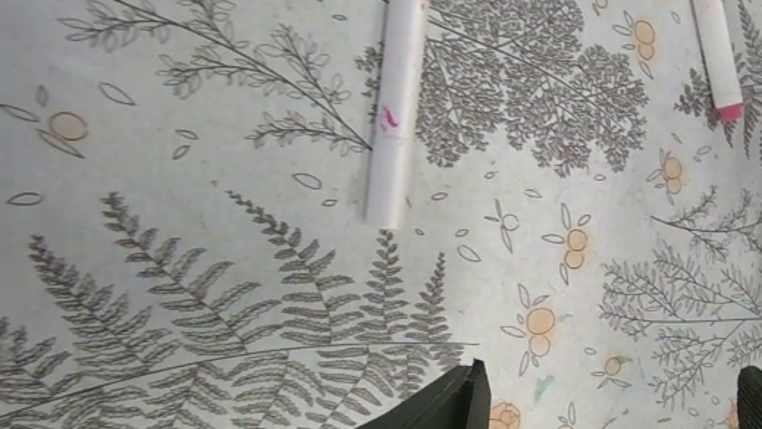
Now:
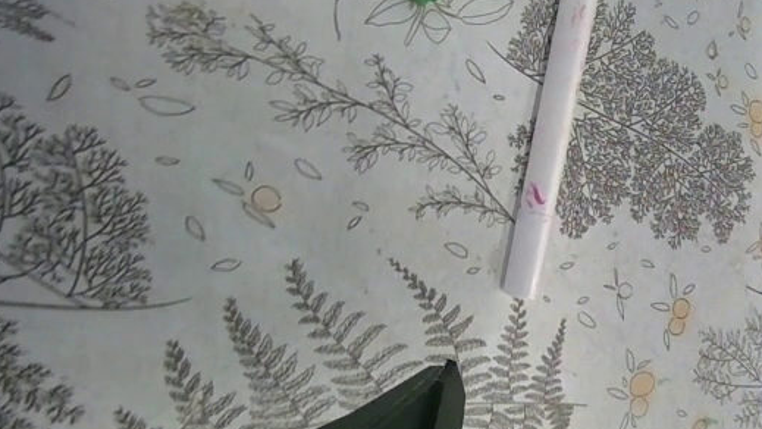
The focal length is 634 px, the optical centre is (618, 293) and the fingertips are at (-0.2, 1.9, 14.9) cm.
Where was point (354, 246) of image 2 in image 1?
[183, 177]
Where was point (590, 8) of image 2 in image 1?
out of view
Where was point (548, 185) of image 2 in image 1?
[401, 106]
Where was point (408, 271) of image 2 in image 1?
[252, 203]
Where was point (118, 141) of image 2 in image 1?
out of view
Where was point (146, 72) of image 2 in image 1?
out of view
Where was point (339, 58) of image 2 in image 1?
out of view
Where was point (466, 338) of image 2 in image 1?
[329, 275]
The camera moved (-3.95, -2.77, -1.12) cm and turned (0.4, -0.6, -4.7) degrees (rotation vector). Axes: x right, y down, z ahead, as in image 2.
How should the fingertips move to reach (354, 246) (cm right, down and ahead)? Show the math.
Match in image 1: (183, 177)
Lens distortion: small
With the camera's turn undone = (183, 177) rotated by (-0.4, 0.6, 4.7) degrees = (204, 148)
Parallax in x = 204 − 354 = -150 px
Pixels from centre = 204 − 618 = -414 px
Depth = (focal length × move right − pixels from centre × move ahead) / parallax = (634 × (-3.95) − (-414) × (-1.12)) / (-150) = (-2504.3 − 463.68) / (-150) = -2967.98 / (-150) = 19.8 cm
Right of the camera = (x − centre x) × depth / focal length = (354 − 618) × 19.8 / 634 = -8.2 cm
Down from the camera = (y − centre y) × depth / focal length = (246 − 293) × 19.8 / 634 = -1.5 cm
From the fingertips = (right, down, depth) − fingertips = (-8.2, -1.5, 19.8) − (-0.2, 1.9, 14.9) = (-8.0, -3.4, 4.9) cm
Between the fingers? no
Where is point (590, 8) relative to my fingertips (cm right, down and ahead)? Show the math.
Match in image 1: out of view, so can't triangulate
Estimated depth ≈ 21.7 cm
Right of the camera = (x − centre x) × depth / focal length = (590 − 618) × 21.7 / 634 = -1.0 cm
Down from the camera = (y − centre y) × depth / focal length = (8 − 293) × 21.7 / 634 = -9.8 cm
From the fingertips = (right, down, depth) − fingertips = (-1.0, -9.8, 21.7) − (-0.2, 1.9, 14.9) = (-0.8, -11.7, 6.8) cm
Between the fingers? no
